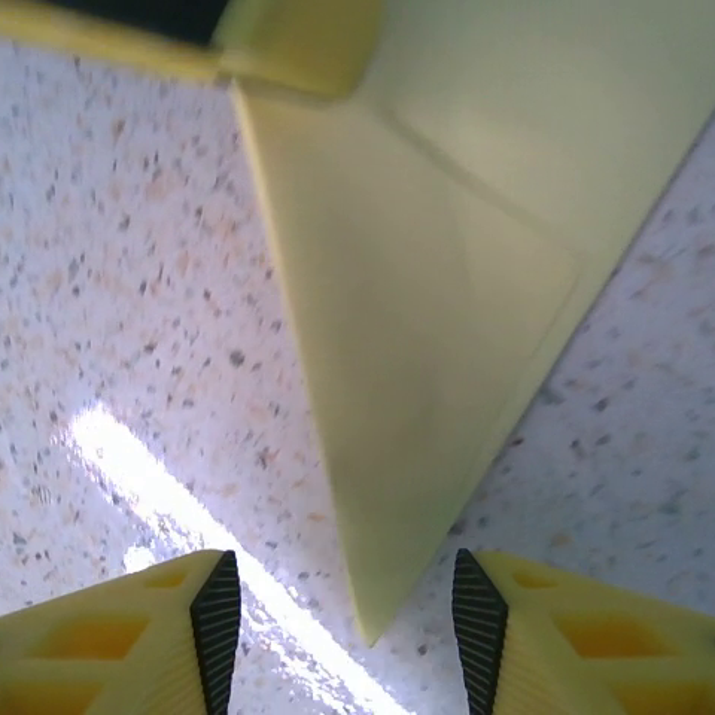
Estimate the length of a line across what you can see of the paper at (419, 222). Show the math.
Actual size ≈ 9.5 cm
Edge pixels: (235, 106), (578, 322)
Size in pixels = √((578 - 235)² + (322 - 106)²) = 405 px
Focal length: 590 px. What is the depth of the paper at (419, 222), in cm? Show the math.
Depth = focal length · actual size / size in pixels = 590 · 9.5 / 405 = 13.8 cm
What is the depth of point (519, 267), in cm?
12.6
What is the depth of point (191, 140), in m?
0.14
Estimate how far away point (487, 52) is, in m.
0.13
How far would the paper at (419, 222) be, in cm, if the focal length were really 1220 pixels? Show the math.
Depth = focal length · actual size / size in pixels = 1220 · 9.5 / 405 = 28.6 cm
